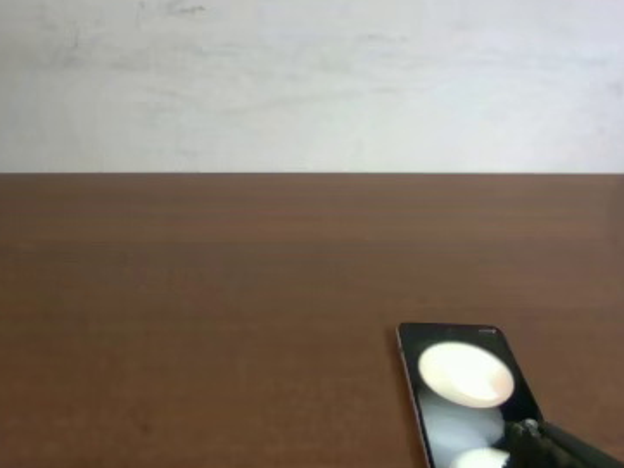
Can you tell me whether the spot at column 244, row 313 or the spot at column 299, row 57 is closer to the camera?
the spot at column 244, row 313
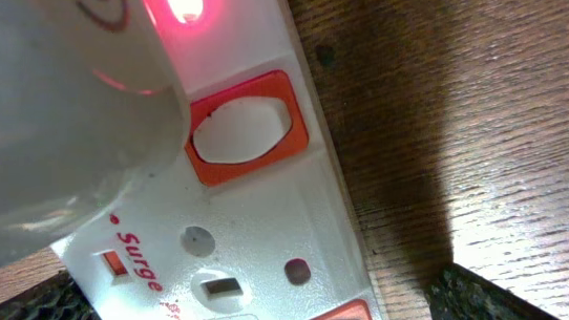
Can you tell me whether the spot at column 310, row 195 or the spot at column 374, row 185 is closer to the camera?
the spot at column 310, row 195
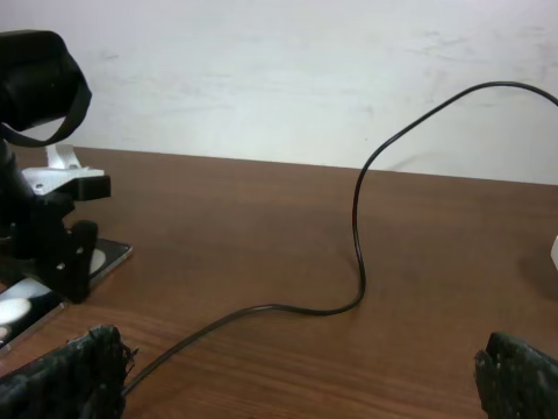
Can you tell me whether the spot at column 456, row 79 or the spot at column 307, row 310 is closer to the camera?
the spot at column 307, row 310
